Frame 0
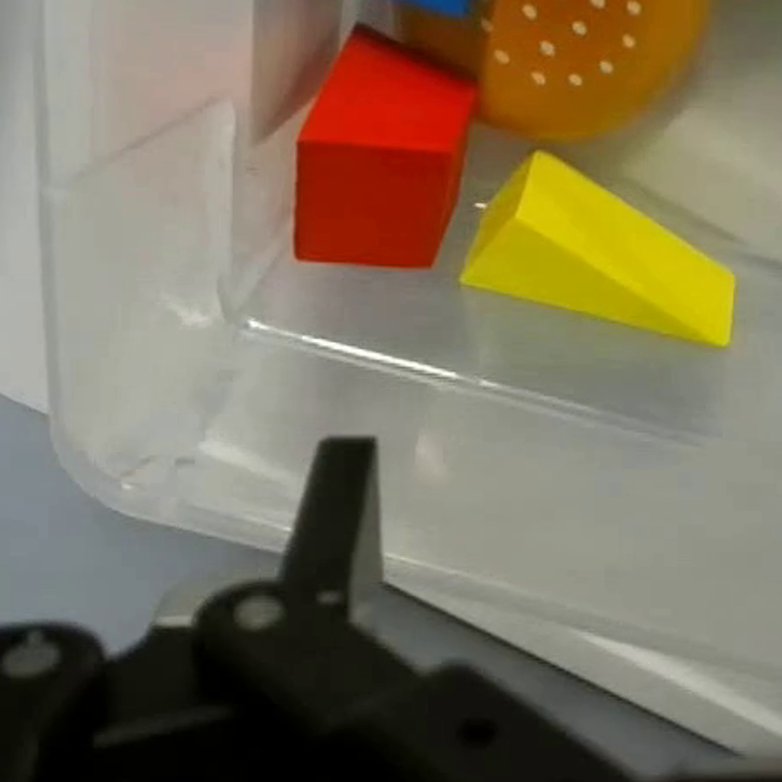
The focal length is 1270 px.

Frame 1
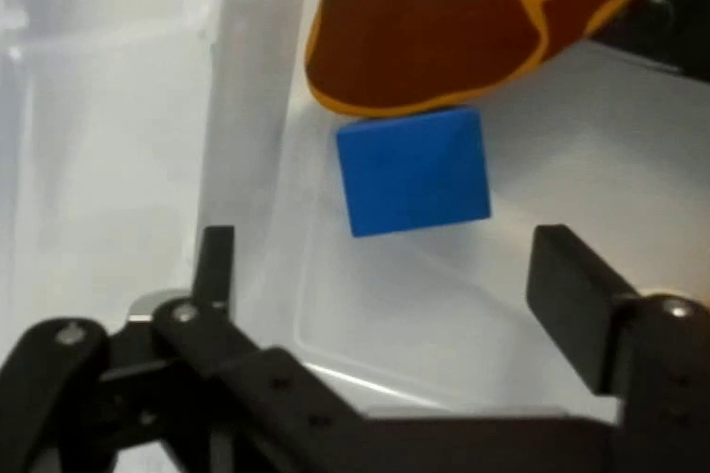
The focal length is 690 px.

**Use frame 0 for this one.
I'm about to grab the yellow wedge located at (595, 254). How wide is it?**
3.1 cm.

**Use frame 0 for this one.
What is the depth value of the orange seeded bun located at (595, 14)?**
27.3 cm.

